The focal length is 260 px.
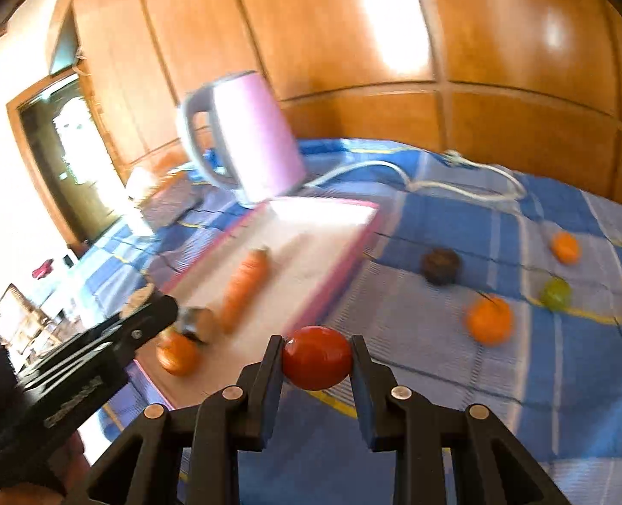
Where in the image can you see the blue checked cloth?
[536, 380]

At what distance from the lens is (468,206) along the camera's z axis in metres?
0.30

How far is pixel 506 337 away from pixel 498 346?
0.01 metres

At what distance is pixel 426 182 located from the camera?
32.7cm

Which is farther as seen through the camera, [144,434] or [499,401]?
[499,401]

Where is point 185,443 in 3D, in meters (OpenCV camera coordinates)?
(-0.039, 0.058, 0.058)

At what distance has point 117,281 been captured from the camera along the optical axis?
16.70 inches

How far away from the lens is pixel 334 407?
6.45 inches

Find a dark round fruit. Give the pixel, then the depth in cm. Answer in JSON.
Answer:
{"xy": [441, 265], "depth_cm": 22.6}

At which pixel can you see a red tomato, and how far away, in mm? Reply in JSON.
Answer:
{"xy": [317, 358], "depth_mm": 98}

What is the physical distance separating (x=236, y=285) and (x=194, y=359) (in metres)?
0.09

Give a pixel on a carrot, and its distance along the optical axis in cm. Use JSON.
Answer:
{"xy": [244, 288], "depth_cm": 26.4}

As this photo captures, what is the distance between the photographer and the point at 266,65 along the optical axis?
1.625ft

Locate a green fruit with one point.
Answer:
(556, 293)

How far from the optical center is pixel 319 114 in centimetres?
52.9

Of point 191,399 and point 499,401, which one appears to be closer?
point 499,401

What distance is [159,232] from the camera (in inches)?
20.42

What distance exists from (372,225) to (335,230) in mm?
53

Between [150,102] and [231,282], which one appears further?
[150,102]

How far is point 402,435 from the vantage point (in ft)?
0.19

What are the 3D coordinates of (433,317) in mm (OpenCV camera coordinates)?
(105, 55, 205)

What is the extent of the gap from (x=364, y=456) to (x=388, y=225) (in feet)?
0.86
